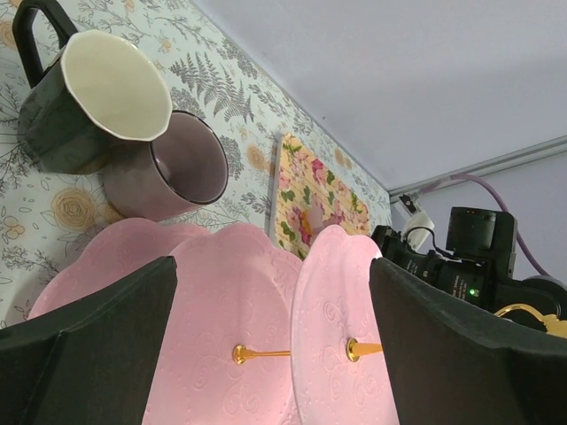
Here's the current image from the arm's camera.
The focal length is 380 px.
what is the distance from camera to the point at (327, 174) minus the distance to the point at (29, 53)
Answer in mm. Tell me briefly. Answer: Around 446 millimetres deeper.
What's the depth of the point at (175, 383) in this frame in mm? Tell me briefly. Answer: About 241 millimetres from the camera.
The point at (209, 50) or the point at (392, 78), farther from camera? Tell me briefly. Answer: The point at (392, 78) is further away.
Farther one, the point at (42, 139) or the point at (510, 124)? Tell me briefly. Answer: Looks like the point at (510, 124).
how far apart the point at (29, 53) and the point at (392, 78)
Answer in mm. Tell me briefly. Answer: About 574 millimetres.
